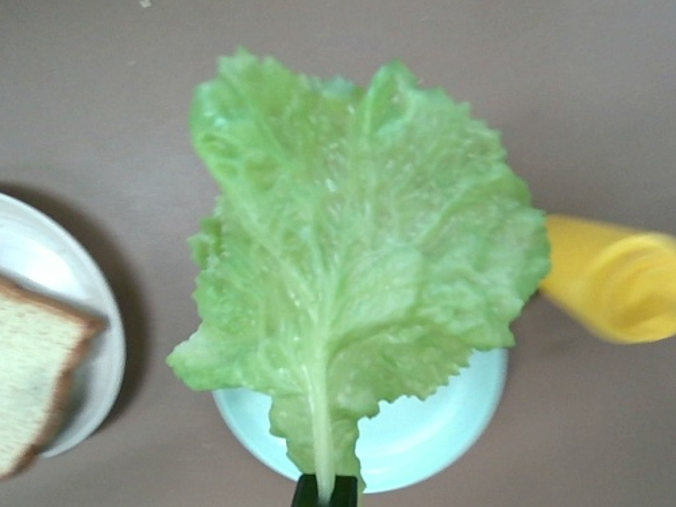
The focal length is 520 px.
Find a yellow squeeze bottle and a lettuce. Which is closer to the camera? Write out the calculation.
Yellow squeeze bottle: pixel (633, 285), depth ≈ 22.1 cm
Lettuce: pixel (369, 251), depth ≈ 15.3 cm
Compare the depths: 15.3 < 22.1
Closer to the camera: lettuce
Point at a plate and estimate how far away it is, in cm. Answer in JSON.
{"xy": [0, 233], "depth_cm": 35.1}
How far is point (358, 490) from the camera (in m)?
0.15
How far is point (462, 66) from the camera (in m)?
0.33
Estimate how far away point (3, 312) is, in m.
0.34
